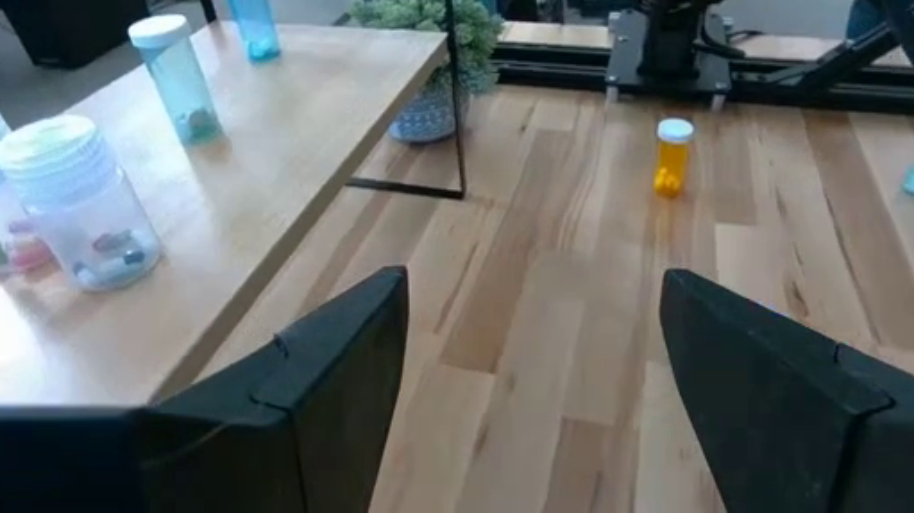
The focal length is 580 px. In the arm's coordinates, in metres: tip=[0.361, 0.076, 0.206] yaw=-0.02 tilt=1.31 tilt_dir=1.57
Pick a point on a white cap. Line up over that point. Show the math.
White cap: at (158, 31)
Spot straight below the gripper: below the image
Error right in the image ≈ -0.175 m
Error up in the image ≈ 0.197 m
Image right, in the arm's axes = (cos(yaw), sin(yaw)) = (cos(-0.02), sin(-0.02)) = (1.000, -0.020)
Image up, in the arm's axes = (-sin(yaw), cos(yaw)) = (0.020, 1.000)
Move = error right × image right + error up × image up = -0.175 × (1.000, -0.020) + 0.197 × (0.020, 1.000) = (-0.171, 0.201) m
Target = tip + move = (0.361, 0.076) + (-0.171, 0.201) = (0.190, 0.277) m
Distance to move = √((-0.171)² + 0.201²) = 0.264 m
Lined up before the move (within 0.02 m)? 0.264 ≥ 0.02, so no
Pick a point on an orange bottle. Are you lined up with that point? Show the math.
Orange bottle: at (675, 129)
Spot straight below the gripper: below the image
Error right in the image ≈ 0.123 m
Error up in the image ≈ 0.326 m
Image right, in the arm's axes = (cos(yaw), sin(yaw)) = (cos(-0.02), sin(-0.02)) = (1.000, -0.020)
Image up, in the arm's axes = (-sin(yaw), cos(yaw)) = (0.020, 1.000)
Move = error right × image right + error up × image up = 0.123 × (1.000, -0.020) + 0.326 × (0.020, 1.000) = (0.130, 0.324) m
Target = tip + move = (0.361, 0.076) + (0.130, 0.324) = (0.491, 0.400) m
Distance to move = √(0.130² + 0.324²) = 0.349 m
Lined up (within 0.02 m)? 0.349 ≥ 0.02, so no
